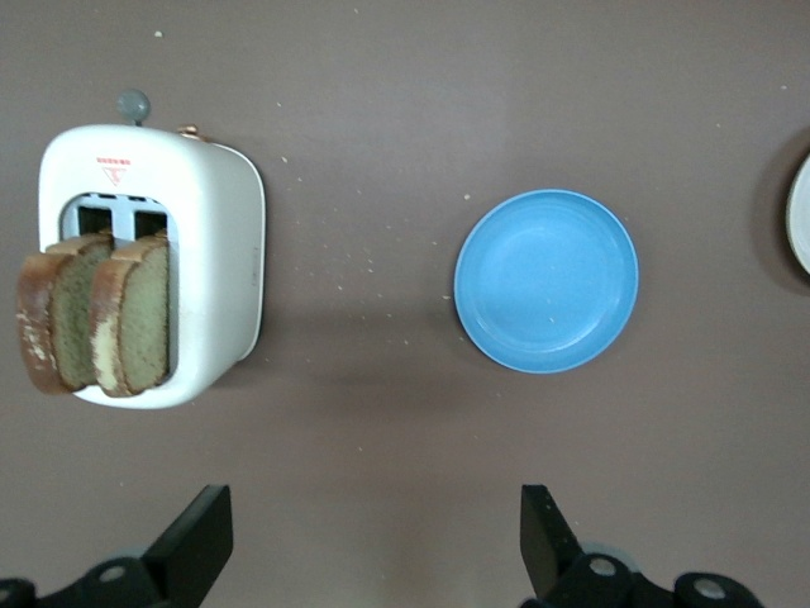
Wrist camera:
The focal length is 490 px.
The gap from the gripper tips to the bread slice seen at (x=55, y=281) is around 27.4 centimeters.
Along the tool axis, the blue plate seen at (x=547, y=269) sits beyond the tool tip by 38.1 centimeters.
To grasp the blue plate, the jaws have to slide right.
